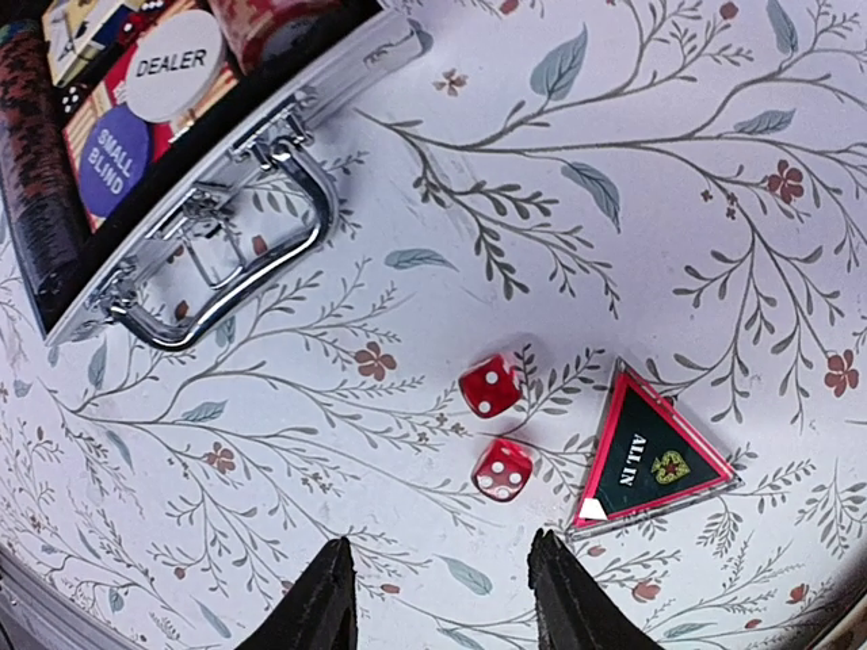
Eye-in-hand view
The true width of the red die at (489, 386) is 2 centimetres.
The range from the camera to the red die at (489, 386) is 14 centimetres.
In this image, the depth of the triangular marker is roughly 14 centimetres.
